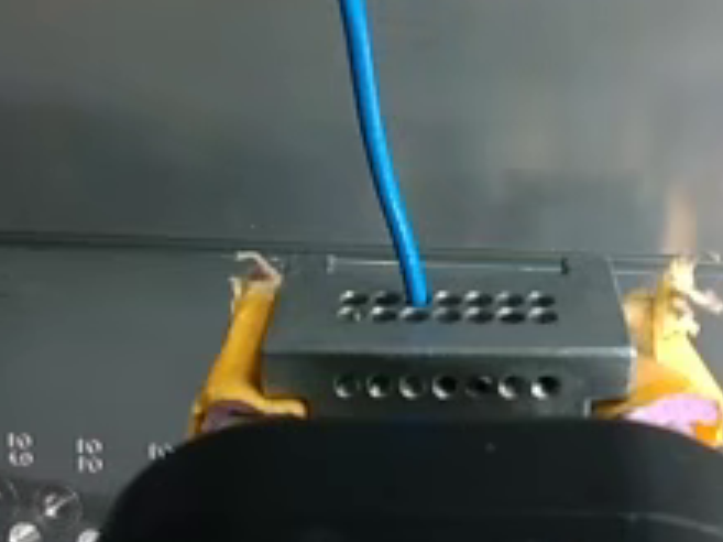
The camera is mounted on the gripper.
### Nearer to camera: the small dark grey rectangular connector at <440, 328>, or pixel <483, 507>?
pixel <483, 507>

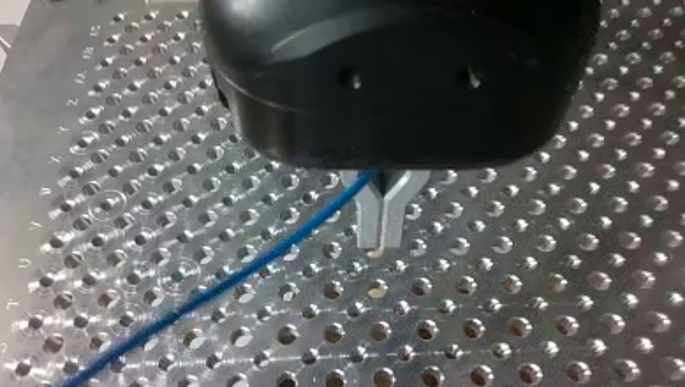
### Nearer to camera: pixel <319, 377>, or pixel <16, 185>?
pixel <319, 377>

